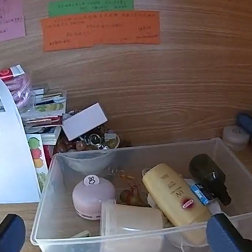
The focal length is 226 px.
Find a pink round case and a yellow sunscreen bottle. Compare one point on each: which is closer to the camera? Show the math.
Pink round case: at (93, 196), depth ~ 29.4 cm
Yellow sunscreen bottle: at (173, 196), depth ~ 24.1 cm
Depths: 24.1 < 29.4
Answer: yellow sunscreen bottle
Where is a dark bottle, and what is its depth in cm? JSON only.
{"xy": [210, 177], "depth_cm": 29.7}
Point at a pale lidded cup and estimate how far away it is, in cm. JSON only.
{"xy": [131, 220], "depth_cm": 22.4}
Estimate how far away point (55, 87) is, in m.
0.390
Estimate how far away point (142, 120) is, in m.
0.445
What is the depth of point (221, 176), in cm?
29.6
